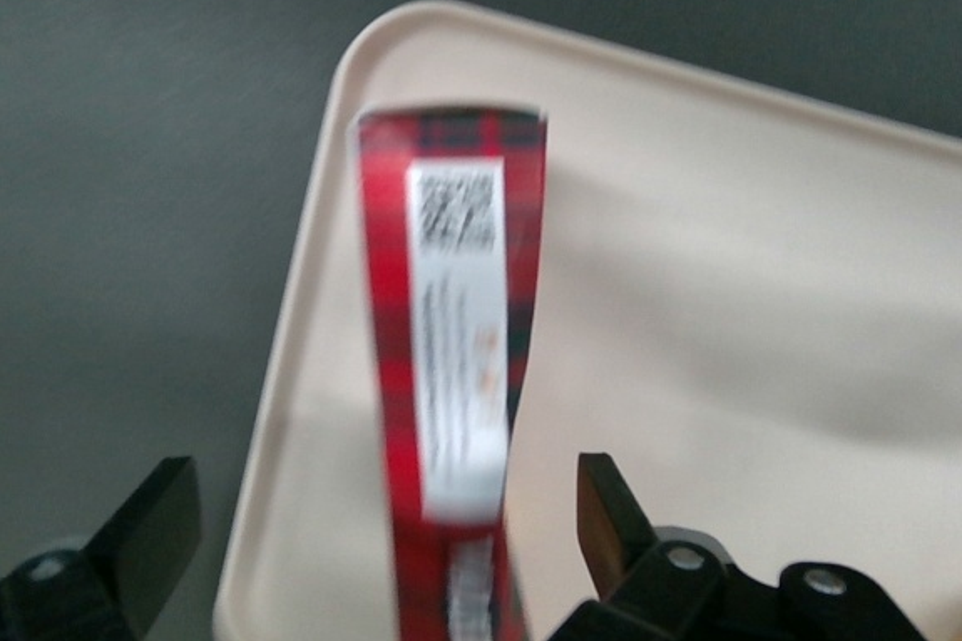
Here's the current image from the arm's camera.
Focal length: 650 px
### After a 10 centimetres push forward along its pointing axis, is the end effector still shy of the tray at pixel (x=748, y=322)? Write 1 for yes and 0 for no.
0

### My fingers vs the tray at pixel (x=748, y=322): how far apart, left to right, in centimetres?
13.4 centimetres right

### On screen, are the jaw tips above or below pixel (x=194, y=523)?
above

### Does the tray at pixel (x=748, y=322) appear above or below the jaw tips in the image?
above

